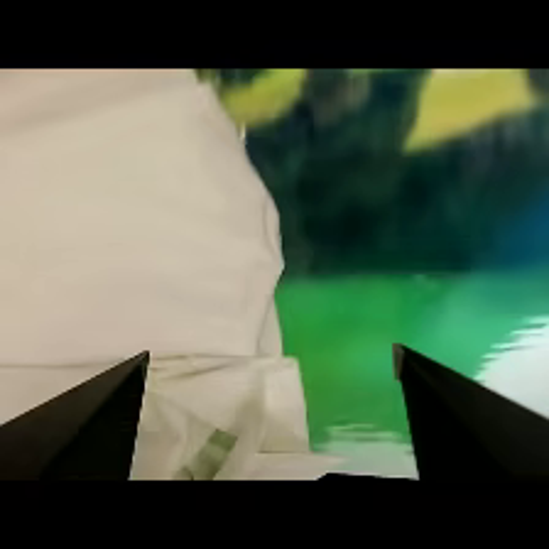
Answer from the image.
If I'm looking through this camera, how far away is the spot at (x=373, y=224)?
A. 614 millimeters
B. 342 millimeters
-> B. 342 millimeters
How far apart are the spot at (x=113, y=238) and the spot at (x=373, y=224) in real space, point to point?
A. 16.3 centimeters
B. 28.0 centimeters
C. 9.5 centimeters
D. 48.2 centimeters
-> A. 16.3 centimeters
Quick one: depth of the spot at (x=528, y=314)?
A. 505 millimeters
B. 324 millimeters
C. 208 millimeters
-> B. 324 millimeters
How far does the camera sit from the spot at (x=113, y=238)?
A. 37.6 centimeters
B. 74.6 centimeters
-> A. 37.6 centimeters
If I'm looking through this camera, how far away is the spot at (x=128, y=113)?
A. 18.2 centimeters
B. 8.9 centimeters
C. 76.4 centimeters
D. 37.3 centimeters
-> D. 37.3 centimeters
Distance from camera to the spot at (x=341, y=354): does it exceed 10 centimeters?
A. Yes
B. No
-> A. Yes
